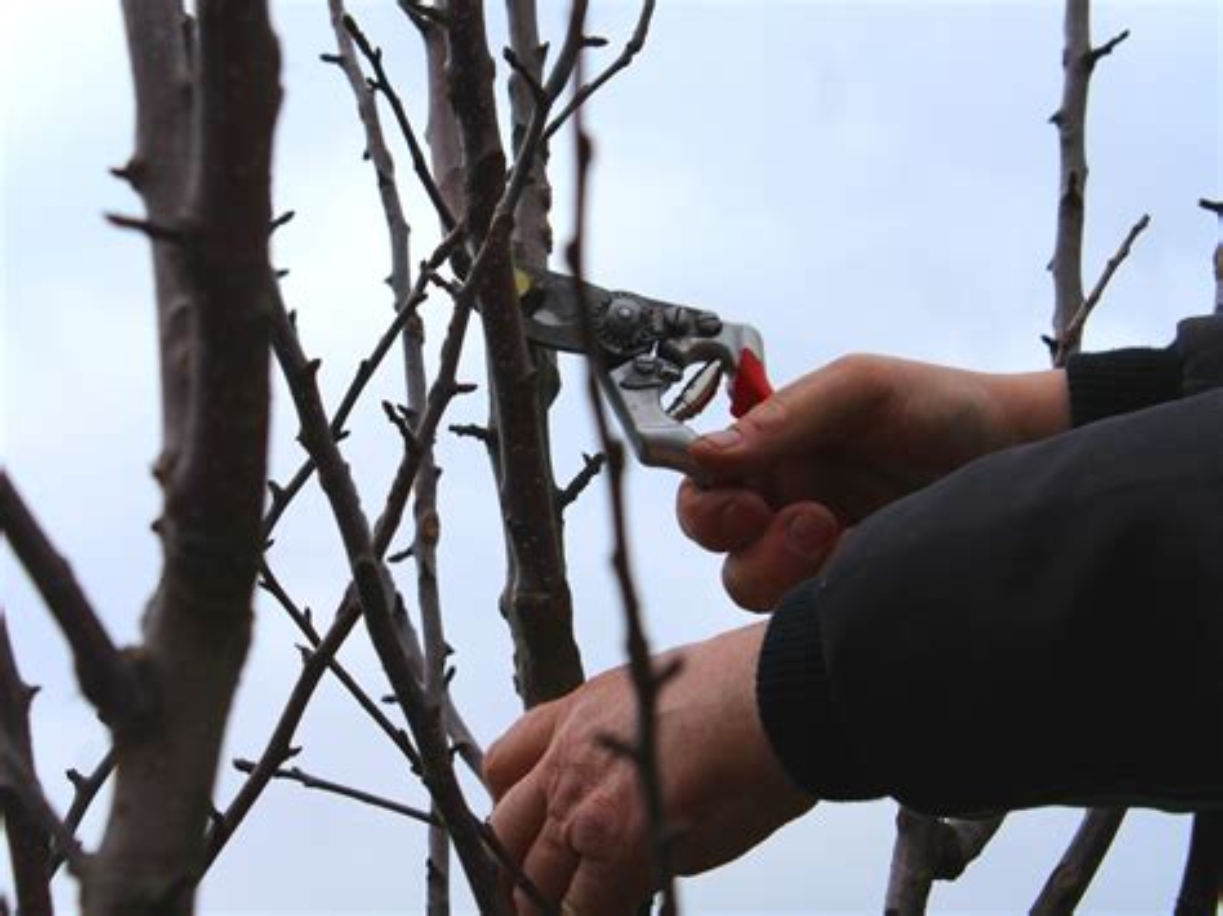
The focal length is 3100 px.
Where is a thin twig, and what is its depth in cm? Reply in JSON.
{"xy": [362, 380], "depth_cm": 143.4}
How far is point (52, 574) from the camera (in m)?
0.923
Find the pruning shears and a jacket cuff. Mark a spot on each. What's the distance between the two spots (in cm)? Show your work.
Pruning shears: at (646, 357), depth ≈ 145.9 cm
Jacket cuff: at (806, 705), depth ≈ 115.4 cm
Offset across the image ≈ 15.0 cm
Depth offset = 145.9 − 115.4 = 30.5 cm
Total distance = √(offset across the image² + depth offset²) = √(15.0² + 30.5²) = 34.0 cm
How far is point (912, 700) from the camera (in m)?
1.141
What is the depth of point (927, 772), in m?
1.151
